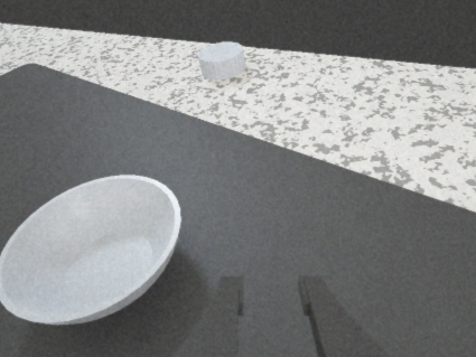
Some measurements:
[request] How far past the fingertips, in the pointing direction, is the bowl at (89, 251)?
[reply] 9.2 cm
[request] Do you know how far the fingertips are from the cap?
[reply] 27.9 cm
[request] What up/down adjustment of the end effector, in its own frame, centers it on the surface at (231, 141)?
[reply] 0.8 cm up
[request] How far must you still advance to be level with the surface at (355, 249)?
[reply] 7.0 cm
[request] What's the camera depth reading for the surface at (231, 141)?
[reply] 30.5 cm
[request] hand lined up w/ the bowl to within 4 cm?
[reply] no
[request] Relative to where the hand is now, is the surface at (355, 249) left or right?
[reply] right
